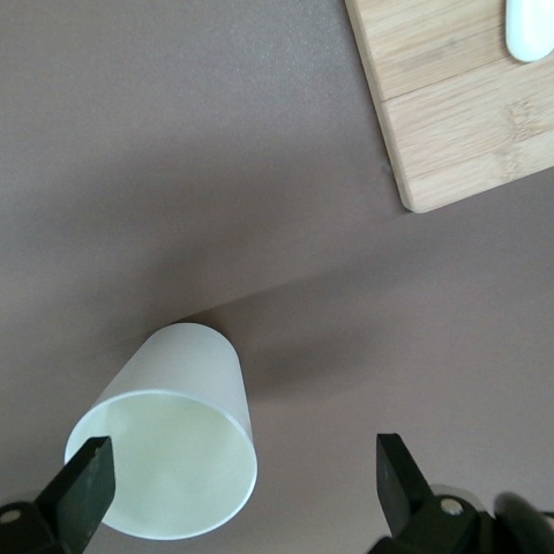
If the left half of the photo were blacked out, could you still see the white cup near (172, 410)? no
If the white cup near (172, 410) slid straight away from the gripper, which way would it move across this image, left or right? left
